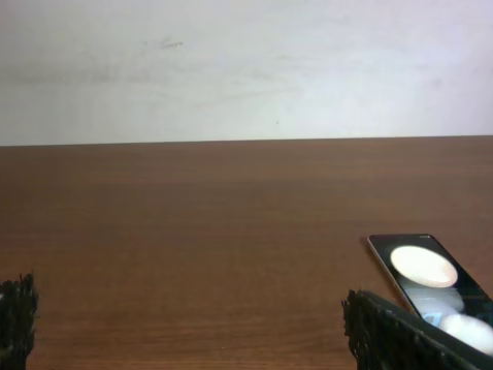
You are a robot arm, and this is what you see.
- lateral correction for the phone: Right
